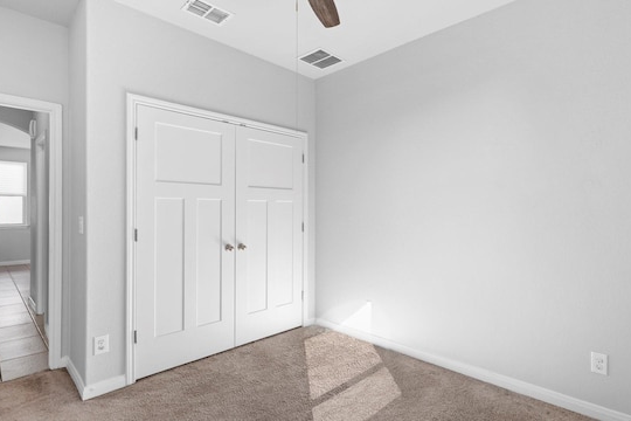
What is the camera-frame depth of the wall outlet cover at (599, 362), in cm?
202.0
